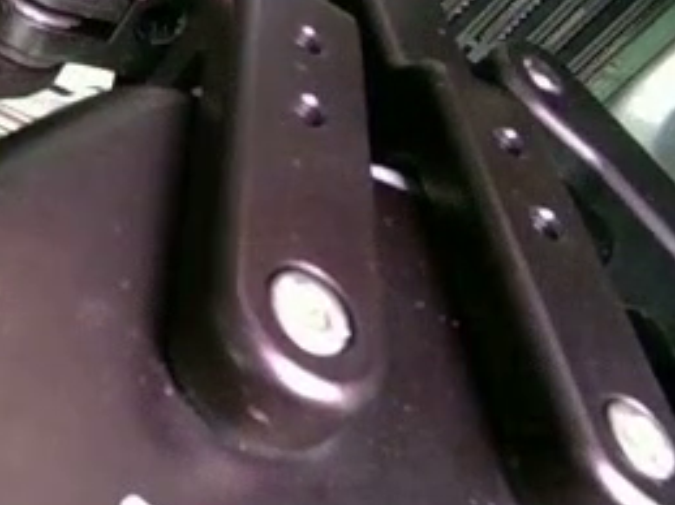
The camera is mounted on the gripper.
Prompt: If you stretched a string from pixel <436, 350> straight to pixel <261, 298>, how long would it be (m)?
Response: 0.021 m

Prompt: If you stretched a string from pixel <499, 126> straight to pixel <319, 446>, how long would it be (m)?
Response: 0.041 m

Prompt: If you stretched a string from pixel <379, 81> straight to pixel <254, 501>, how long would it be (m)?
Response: 0.053 m

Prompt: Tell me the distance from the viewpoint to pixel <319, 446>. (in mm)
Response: 65 mm

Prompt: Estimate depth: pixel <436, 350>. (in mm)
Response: 79 mm

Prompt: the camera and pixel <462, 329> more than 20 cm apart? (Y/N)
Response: N

